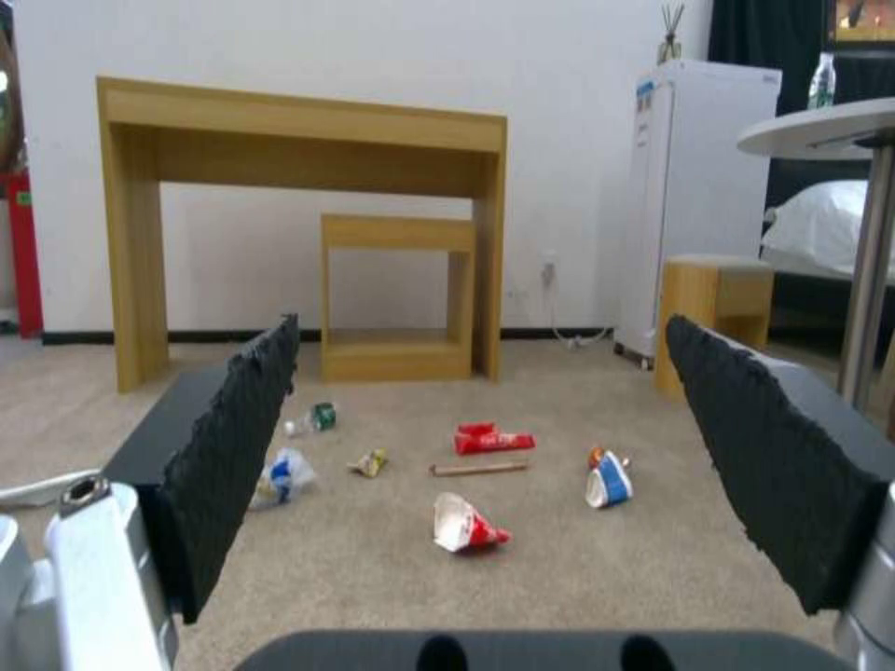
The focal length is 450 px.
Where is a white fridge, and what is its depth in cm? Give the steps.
Position in the image: (695, 187)
Endpoints: (627, 208), (760, 224)
Span in the image = √((760 − 627)² + (224 − 208)²) = 134 px
Actual span ≈ 60.7 cm
Distance = focal length × actual span / span in the image = 450 × 60.7 / 134 = 203.8 cm
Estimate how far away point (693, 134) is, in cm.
194.4
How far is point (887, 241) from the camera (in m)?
1.324
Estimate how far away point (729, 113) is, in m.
1.957
